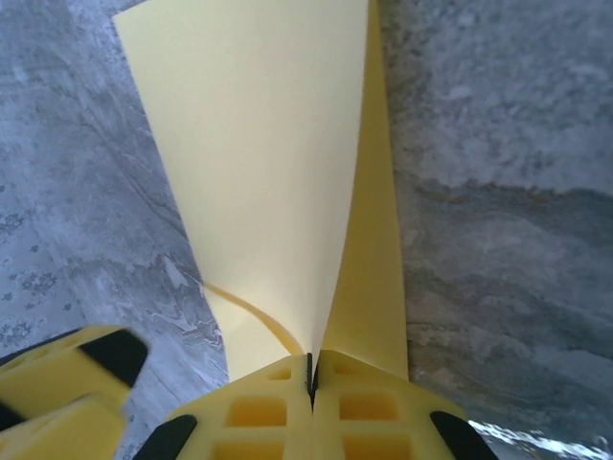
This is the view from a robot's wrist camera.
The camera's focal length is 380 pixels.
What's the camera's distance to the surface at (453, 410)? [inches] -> Looks like 2.5 in.
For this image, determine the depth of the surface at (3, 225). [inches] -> 24.4 in or so.
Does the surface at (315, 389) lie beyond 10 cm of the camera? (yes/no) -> no
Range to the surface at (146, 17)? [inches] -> 4.1 in, roughly.
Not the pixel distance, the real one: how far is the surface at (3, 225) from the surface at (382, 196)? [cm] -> 76.0 cm
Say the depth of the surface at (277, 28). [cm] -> Close to 7.2 cm.
